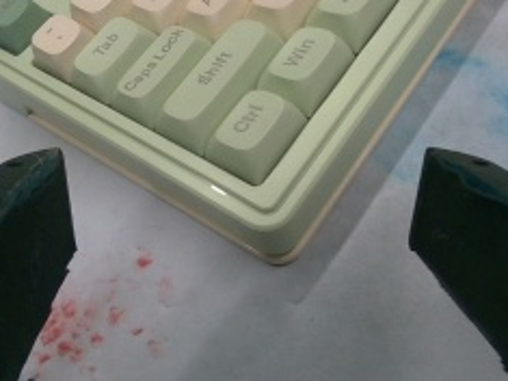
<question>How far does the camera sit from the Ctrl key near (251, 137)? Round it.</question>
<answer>12 cm from the camera.</answer>
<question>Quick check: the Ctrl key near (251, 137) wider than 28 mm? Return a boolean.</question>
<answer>False</answer>
